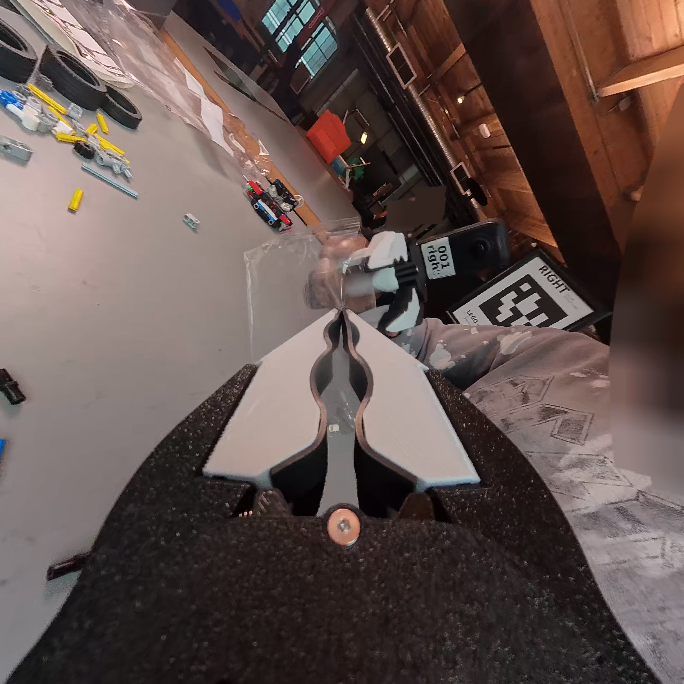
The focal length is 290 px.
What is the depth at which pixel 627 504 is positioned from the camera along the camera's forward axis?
0.721 feet

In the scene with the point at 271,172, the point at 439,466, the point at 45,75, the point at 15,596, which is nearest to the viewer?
the point at 439,466

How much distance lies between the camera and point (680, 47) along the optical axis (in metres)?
2.366

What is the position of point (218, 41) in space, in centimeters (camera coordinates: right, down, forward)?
(-127.0, -308.3, 294.4)

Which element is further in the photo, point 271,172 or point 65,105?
point 271,172

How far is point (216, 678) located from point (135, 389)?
16.8 cm

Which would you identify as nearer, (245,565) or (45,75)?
(245,565)

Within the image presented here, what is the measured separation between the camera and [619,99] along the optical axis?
115.50 inches

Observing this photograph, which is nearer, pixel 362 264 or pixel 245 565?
pixel 245 565

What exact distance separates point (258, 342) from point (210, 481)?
13.8 centimetres

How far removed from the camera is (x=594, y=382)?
0.313 m

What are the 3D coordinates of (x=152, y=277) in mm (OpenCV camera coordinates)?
(-148, -51, 225)

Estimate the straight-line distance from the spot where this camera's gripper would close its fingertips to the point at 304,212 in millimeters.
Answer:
600

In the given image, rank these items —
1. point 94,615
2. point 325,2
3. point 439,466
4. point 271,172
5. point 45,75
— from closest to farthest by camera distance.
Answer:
point 94,615 → point 439,466 → point 45,75 → point 271,172 → point 325,2

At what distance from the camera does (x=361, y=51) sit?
484.5 cm

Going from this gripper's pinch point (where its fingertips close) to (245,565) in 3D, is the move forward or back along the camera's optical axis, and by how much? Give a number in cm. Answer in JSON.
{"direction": "back", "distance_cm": 10.6}

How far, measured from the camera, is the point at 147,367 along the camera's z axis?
18.1cm

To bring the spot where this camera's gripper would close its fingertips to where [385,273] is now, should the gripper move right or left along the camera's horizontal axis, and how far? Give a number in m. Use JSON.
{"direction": "right", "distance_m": 0.040}

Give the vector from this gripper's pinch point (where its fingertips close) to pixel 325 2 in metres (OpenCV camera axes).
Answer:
(-0.250, -5.120, 4.185)

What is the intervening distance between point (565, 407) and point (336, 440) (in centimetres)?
24.3

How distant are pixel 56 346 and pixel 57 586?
10.7 cm

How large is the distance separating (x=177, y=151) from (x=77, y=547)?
17.32 inches

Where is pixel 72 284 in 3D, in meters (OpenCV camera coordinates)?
(-0.162, -0.034, 0.173)

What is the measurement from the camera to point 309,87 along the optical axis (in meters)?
4.583

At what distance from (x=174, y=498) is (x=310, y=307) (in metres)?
0.119

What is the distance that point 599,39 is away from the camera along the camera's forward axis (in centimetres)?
272.2

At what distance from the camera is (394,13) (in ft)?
16.000
